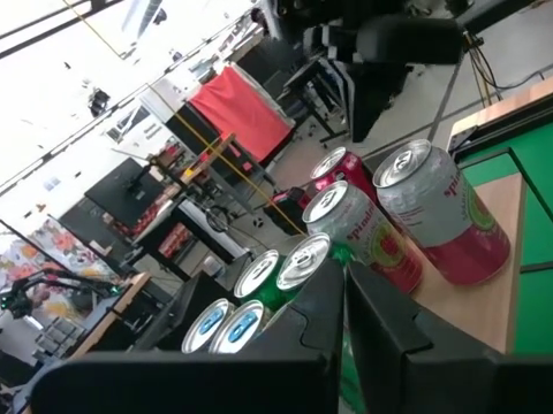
distance from camera to point (434, 202), in centimeters? Leave out the unit. -> 26
How far off is point (25, 117) from whoever took this picture, in centimeters? Leave out the unit. -> 397
quick q: point (286, 327) under 10 cm from the cam? -> Yes.
Not the pixel distance, the real one: how far is point (138, 94) from point (25, 117), in centimeters? Leave out the unit. -> 113
